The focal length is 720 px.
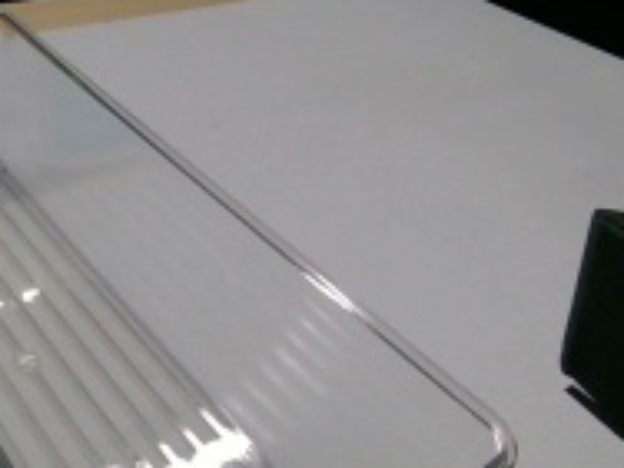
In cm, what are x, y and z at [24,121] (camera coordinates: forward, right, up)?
(29.0, -12.1, 4.8)

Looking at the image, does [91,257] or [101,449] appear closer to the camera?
[101,449]

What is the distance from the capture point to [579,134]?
1.704 feet

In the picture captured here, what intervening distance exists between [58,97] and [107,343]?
0.10 meters

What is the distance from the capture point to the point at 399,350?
17.9 centimetres

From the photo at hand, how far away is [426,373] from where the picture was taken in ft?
0.57

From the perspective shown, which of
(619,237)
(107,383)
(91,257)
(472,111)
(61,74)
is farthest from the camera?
(472,111)

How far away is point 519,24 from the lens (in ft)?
2.32

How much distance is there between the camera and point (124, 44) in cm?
46.0

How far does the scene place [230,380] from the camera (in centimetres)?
23.7

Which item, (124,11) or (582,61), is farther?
(582,61)

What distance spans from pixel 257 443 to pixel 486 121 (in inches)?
12.86

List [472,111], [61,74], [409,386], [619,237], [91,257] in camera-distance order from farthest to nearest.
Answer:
[472,111] → [91,257] → [61,74] → [409,386] → [619,237]

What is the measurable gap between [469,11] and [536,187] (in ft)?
1.04

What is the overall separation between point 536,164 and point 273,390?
0.30 meters

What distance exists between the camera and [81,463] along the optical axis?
0.21 meters

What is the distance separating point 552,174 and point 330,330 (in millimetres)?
304

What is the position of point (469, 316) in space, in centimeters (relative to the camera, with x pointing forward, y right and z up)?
(32.5, 6.5, -3.5)

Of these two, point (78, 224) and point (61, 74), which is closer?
point (61, 74)

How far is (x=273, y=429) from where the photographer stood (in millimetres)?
226

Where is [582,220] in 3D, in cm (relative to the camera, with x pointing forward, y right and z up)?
(42.3, 14.2, 0.7)

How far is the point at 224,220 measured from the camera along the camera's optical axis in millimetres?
212

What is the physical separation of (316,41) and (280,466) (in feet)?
1.26
